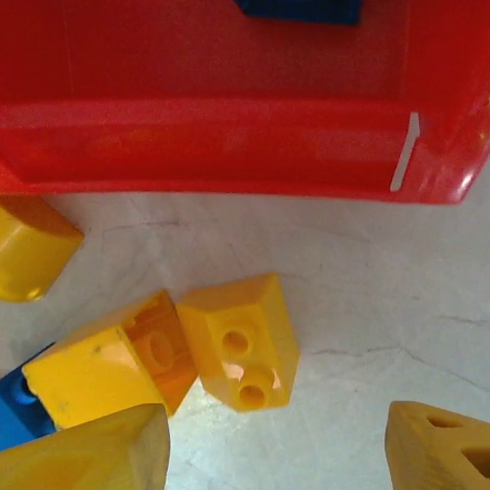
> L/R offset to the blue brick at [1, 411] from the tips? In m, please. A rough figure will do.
From here, 0.09 metres to the left.
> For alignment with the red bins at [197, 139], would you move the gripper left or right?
Left.
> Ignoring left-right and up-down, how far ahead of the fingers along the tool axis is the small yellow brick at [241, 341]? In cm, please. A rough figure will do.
3 centimetres more.
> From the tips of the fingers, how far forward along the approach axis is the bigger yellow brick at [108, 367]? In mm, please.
Still 31 millimetres.
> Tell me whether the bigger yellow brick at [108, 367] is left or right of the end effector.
I'm going with left.
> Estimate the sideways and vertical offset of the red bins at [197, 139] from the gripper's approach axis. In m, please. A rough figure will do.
Move 0.02 metres to the left and 0.06 metres up.
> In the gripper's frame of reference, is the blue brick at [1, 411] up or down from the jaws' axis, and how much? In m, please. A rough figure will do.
Shift 0.03 metres down.
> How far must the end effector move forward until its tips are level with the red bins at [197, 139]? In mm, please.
It's 26 millimetres.
